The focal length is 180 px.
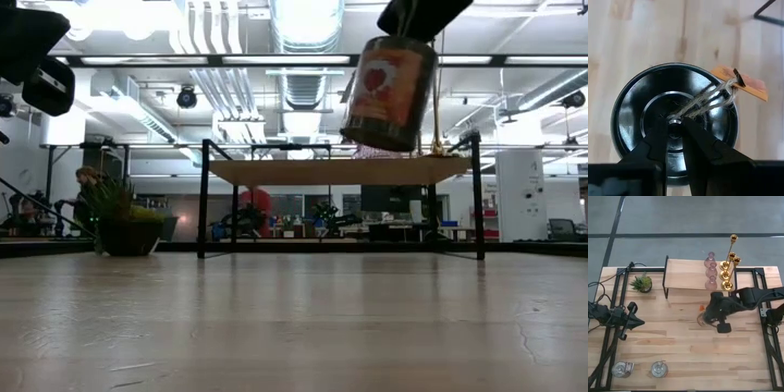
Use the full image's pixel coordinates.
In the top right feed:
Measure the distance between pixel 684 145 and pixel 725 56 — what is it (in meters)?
0.296

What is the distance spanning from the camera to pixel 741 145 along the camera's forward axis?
345 mm

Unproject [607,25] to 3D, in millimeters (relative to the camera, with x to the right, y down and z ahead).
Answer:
(-144, -134, 308)

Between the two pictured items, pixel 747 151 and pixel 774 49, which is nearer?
pixel 747 151

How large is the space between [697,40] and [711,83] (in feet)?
0.727

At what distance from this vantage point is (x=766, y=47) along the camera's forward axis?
38.8 centimetres

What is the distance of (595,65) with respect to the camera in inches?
11.57

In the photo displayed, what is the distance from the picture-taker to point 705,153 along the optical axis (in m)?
0.069

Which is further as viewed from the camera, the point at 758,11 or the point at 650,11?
the point at 758,11

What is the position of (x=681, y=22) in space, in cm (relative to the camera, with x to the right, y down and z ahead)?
(-1.0, -14.9, 34.7)

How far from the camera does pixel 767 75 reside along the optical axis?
1.245ft

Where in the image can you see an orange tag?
[753, 88]

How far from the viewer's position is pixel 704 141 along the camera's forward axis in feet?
0.251

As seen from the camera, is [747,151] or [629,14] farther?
[747,151]

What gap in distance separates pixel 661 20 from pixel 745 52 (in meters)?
0.179

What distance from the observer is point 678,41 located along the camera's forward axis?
1.115 ft

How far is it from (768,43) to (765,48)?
1.3 cm

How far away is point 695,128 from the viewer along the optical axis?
3.56 inches
